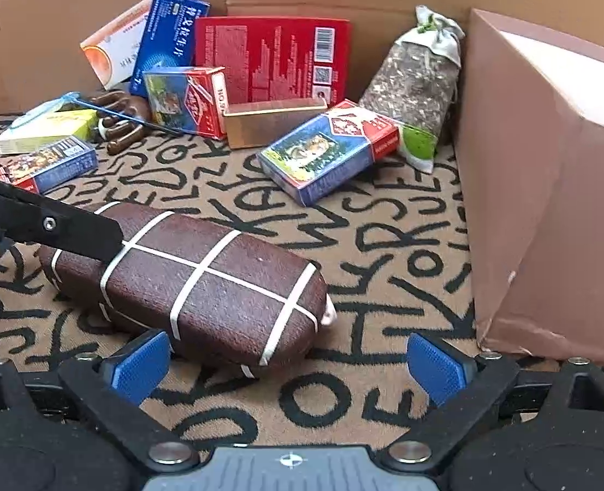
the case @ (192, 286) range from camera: 0.154 m.
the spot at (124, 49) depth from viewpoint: 0.362 m.
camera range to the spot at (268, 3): 0.328 m.
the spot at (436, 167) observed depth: 0.304 m.
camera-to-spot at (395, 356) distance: 0.174 m.
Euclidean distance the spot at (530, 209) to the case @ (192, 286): 0.132 m.
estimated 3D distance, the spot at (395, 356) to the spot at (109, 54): 0.402 m.
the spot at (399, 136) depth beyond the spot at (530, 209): 0.145 m.
